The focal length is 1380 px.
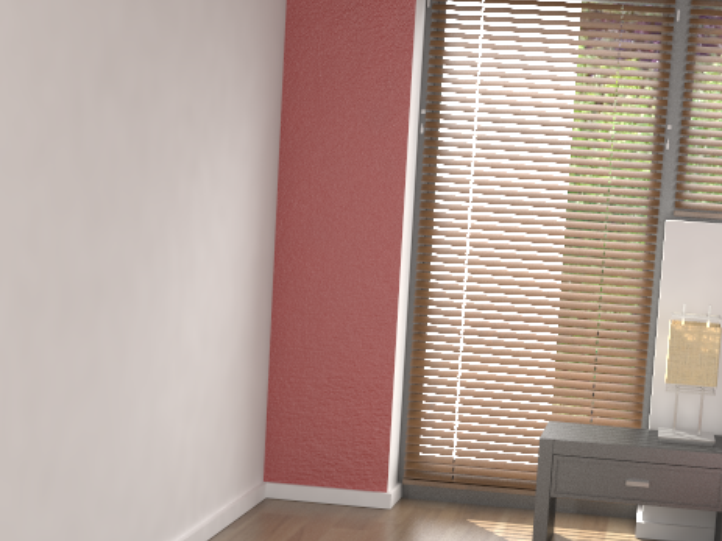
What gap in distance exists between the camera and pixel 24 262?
3.38 metres

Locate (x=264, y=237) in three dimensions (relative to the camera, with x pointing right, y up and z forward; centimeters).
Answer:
(-36, 12, 532)

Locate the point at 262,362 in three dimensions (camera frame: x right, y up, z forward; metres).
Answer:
(-0.38, -0.36, 5.40)

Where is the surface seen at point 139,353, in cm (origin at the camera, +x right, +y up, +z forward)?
(-64, -24, 413)

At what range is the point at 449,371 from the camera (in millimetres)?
5529

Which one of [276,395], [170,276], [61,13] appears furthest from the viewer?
[276,395]

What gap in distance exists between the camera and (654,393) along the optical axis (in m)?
5.07

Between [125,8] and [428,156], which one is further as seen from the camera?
[428,156]

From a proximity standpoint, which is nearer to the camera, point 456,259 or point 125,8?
point 125,8

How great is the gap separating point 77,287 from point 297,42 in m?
2.01

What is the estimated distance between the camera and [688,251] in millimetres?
5021

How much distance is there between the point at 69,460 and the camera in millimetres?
3691

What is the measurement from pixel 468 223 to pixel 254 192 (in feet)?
2.87

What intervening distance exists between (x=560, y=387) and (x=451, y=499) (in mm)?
639

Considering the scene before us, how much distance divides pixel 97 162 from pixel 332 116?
1.76 meters

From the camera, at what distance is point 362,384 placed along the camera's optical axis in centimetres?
541

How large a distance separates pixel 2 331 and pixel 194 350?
4.43 feet

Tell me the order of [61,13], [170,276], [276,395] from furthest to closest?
[276,395]
[170,276]
[61,13]

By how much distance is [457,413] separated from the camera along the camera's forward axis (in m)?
5.58

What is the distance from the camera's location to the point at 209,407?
480 cm

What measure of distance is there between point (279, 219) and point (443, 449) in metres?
1.12

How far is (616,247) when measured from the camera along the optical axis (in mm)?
5348

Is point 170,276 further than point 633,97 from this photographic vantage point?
No
